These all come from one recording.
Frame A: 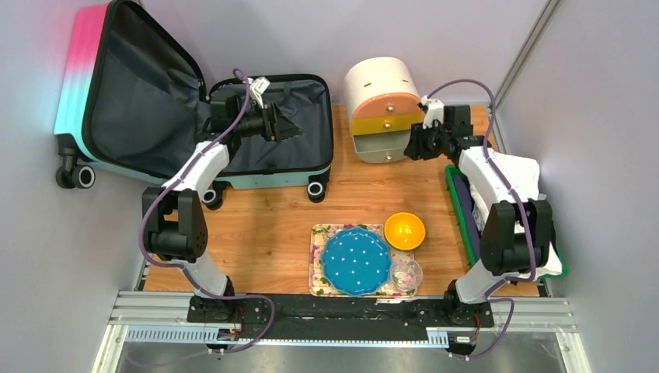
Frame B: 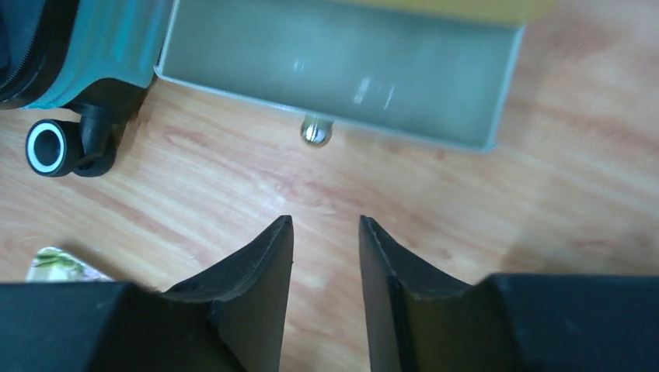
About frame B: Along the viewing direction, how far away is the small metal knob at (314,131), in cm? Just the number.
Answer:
23.2
